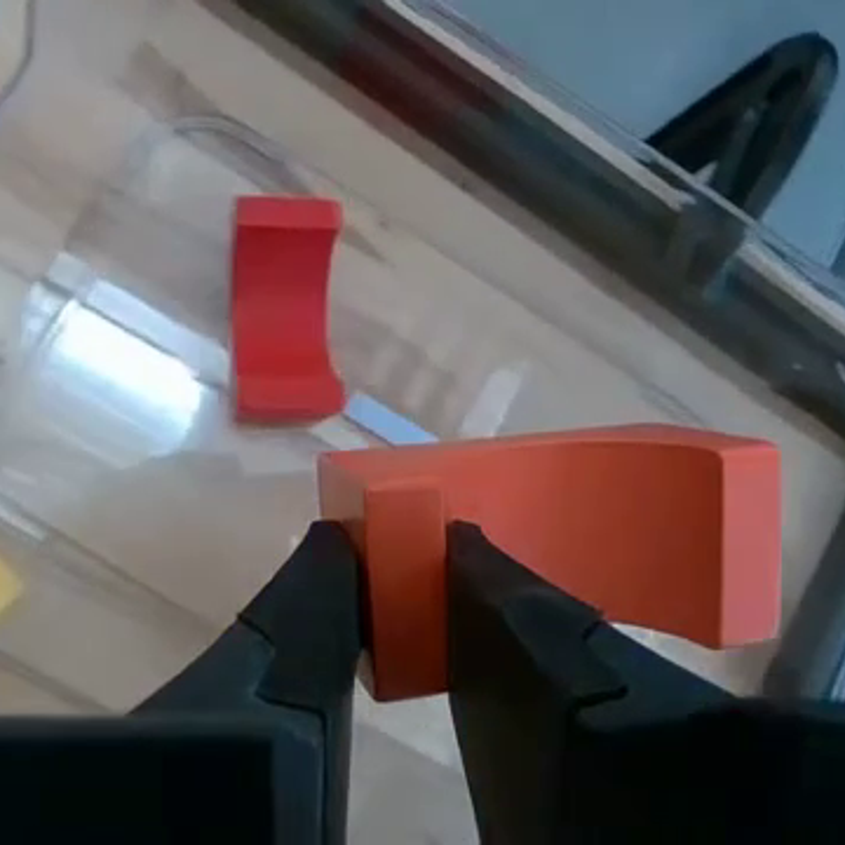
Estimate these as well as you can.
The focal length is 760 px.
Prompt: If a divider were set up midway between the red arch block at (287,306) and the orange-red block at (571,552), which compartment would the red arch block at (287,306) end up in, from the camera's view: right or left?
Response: left

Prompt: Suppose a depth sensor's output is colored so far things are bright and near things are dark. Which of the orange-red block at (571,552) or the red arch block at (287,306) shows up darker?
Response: the orange-red block

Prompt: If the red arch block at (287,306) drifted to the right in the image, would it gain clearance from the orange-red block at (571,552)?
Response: no

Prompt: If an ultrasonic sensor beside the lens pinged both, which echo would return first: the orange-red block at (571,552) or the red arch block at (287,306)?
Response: the orange-red block

